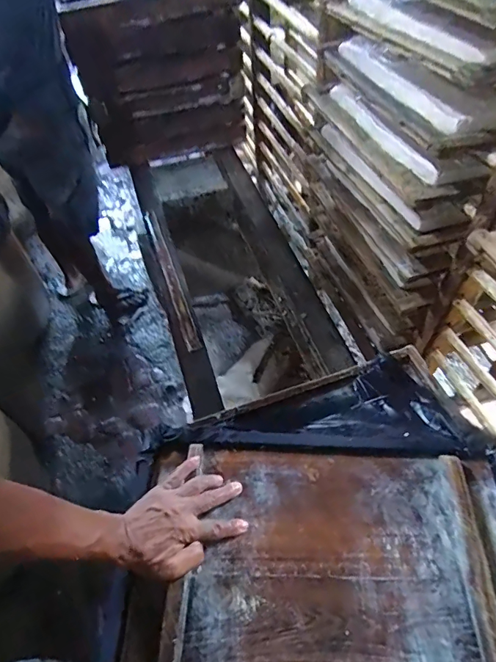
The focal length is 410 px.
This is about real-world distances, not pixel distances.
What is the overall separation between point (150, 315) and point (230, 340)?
0.401m

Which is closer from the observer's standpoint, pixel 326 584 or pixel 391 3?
pixel 326 584

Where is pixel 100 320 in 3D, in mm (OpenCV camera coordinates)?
(-691, -50, 1934)

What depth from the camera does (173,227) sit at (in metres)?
1.590

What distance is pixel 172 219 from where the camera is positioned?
1557 millimetres

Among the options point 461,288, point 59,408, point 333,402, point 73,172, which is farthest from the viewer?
point 59,408

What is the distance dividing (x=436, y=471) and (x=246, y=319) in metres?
1.258

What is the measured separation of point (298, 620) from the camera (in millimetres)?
505

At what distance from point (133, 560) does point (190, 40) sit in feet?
4.762

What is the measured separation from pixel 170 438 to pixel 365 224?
80.8 centimetres

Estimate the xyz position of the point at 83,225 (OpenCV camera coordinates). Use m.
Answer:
(-0.649, -0.415, 1.621)

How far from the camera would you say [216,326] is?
5.787 ft

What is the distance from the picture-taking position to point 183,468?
0.578 m

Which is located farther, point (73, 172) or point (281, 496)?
point (73, 172)

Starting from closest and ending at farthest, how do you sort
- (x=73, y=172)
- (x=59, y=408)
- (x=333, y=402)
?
(x=333, y=402) → (x=73, y=172) → (x=59, y=408)

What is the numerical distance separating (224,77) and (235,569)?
1.504 metres

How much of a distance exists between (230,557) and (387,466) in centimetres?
25.9

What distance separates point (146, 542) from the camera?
50.8 cm

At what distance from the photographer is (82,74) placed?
1282 millimetres

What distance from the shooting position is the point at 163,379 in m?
1.663

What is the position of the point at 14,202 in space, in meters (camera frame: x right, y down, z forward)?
(-1.194, -0.658, 2.103)

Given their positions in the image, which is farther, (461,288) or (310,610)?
(461,288)

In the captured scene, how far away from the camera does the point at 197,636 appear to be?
498 millimetres
